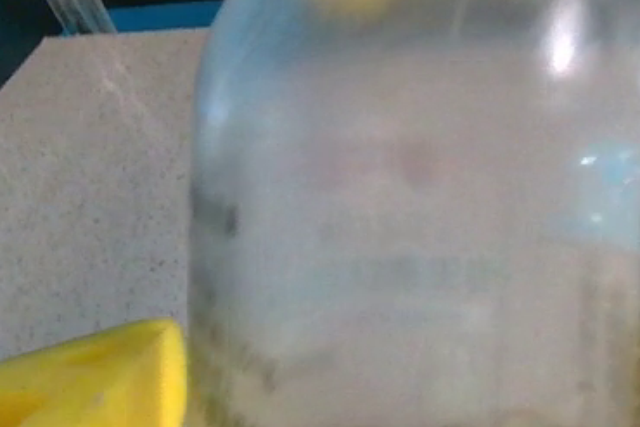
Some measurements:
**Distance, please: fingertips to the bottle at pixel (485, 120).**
approximately 6.0 centimeters

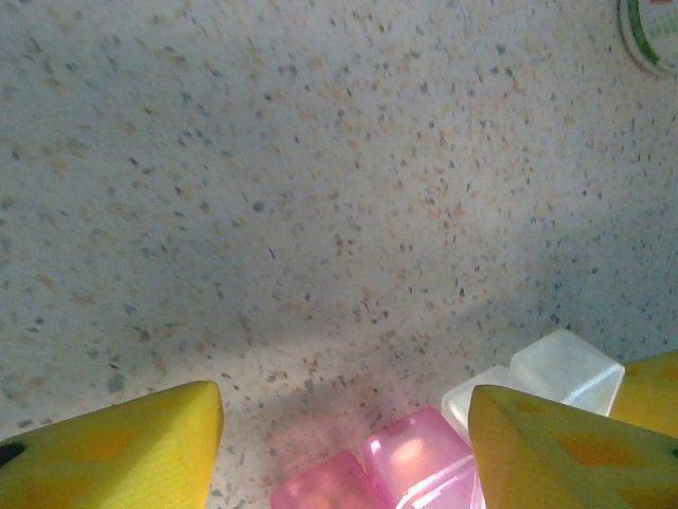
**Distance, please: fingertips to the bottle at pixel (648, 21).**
approximately 19.1 centimeters

